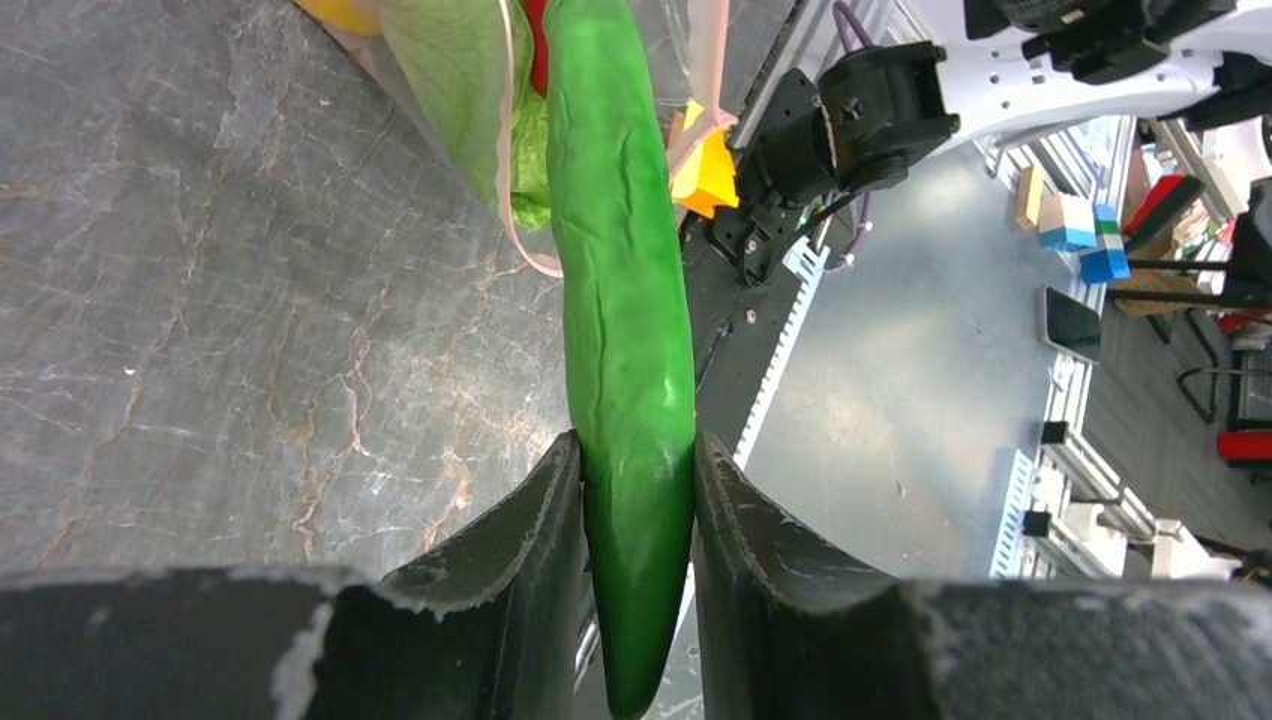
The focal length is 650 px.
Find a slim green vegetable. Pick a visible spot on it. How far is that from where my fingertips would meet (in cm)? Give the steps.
Where the fingertips would meet: pixel (637, 443), depth ~ 14.9 cm
Slim green vegetable: pixel (629, 344), depth ~ 13.7 cm
Forward = object depth - fingertip depth = 13.7 - 14.9 = -1.2 cm
Right of the fingertips ~ -0.2 cm
Down from the fingertips ~ -2.2 cm
Distance = sqrt(forward**2 + right**2 + down**2) = sqrt((-1.2)**2 + (-0.2)**2 + (-2.2)**2) = 2.5 cm
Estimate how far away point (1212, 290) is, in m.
1.71
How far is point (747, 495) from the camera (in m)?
0.10
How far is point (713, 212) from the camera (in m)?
0.49
